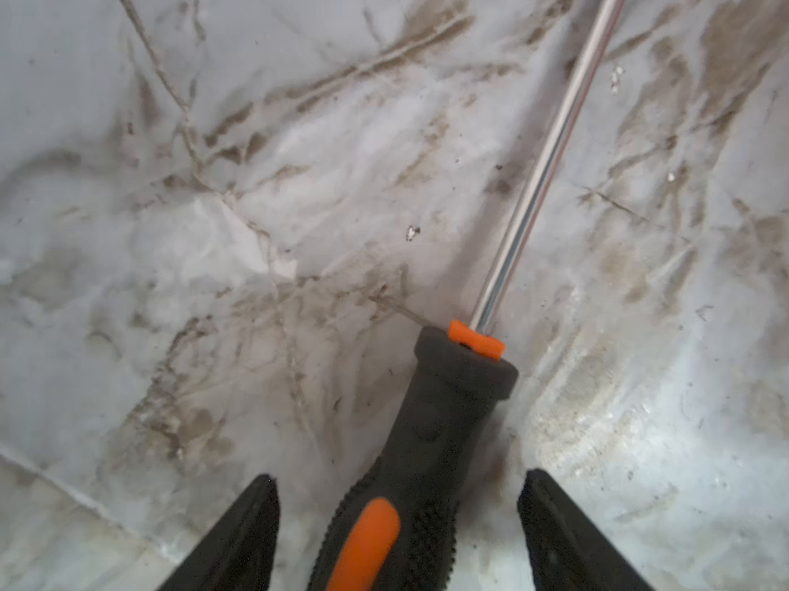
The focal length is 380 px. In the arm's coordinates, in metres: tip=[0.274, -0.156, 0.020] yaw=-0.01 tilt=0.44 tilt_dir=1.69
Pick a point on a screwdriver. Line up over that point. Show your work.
Screwdriver: pixel (450, 394)
Spot straight below the gripper: (397, 495)
Error right in the image ≈ 0.012 m
Error up in the image ≈ 0.027 m
Image right, in the arm's axes = (cos(yaw), sin(yaw)) = (cos(-0.01), sin(-0.01)) = (1.000, -0.010)
Image up, in the arm's axes = (-sin(yaw), cos(yaw)) = (0.010, 1.000)
Move = error right * image right + error up * image up = 0.012 * (1.000, -0.010) + 0.027 * (0.010, 1.000) = (0.012, 0.027) m
Goal = tip + move = (0.274, -0.156) + (0.012, 0.027) = (0.286, -0.129) m
Length of the move = sqrt(0.012^2 + 0.027^2) = 0.030 m
Lined up to begin with (within 0.02 m)? 0.030 >= 0.02, so no
